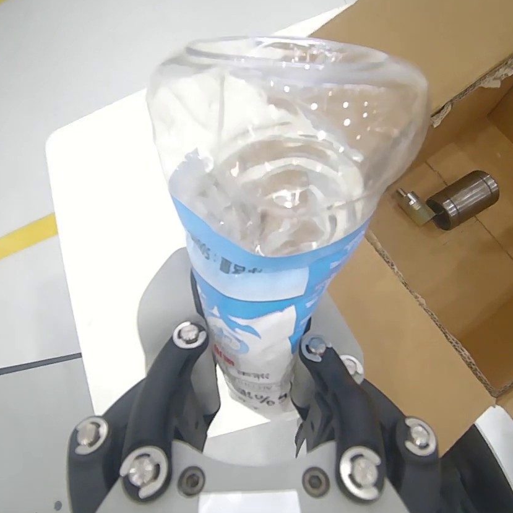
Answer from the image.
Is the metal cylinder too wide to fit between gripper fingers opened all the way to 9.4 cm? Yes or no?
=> no
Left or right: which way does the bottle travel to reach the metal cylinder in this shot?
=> right
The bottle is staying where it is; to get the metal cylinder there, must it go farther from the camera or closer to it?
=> closer
